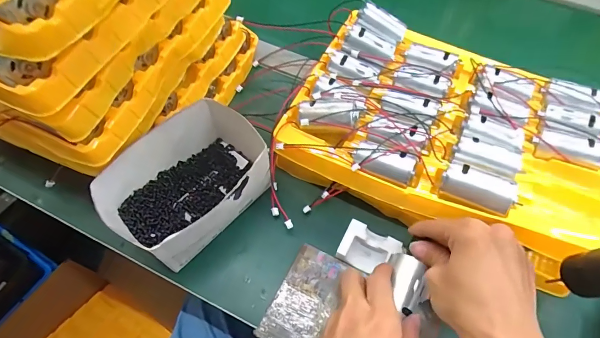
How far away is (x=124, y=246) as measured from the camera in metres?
0.366

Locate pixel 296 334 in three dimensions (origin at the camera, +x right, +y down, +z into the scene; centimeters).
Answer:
(-0.3, 15.1, 32.1)

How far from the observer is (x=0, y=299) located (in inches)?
27.35

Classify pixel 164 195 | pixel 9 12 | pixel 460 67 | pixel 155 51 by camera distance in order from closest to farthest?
pixel 9 12, pixel 155 51, pixel 164 195, pixel 460 67

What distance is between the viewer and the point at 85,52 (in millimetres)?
263

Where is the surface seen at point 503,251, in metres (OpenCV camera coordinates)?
(0.141, 0.057, 0.244)

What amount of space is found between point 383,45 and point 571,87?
21.5 centimetres

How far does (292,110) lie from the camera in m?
0.388

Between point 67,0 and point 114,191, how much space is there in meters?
0.180

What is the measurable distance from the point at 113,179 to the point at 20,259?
0.541m

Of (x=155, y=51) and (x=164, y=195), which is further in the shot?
(x=164, y=195)

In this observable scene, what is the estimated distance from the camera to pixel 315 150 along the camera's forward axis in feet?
1.206

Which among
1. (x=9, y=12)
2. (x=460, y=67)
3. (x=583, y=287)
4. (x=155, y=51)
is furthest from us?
(x=460, y=67)

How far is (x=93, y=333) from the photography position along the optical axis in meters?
0.853

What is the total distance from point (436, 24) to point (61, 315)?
1.098 metres

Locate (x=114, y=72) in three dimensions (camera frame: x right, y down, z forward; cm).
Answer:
(-15.4, -8.0, 29.3)

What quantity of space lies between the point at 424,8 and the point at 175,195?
2.201 feet

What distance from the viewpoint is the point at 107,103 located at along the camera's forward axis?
300 millimetres

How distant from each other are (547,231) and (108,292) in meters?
0.981

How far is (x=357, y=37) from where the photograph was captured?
1.317 ft

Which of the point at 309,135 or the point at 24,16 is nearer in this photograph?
the point at 24,16

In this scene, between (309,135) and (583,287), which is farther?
(309,135)

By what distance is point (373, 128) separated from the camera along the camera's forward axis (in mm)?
370
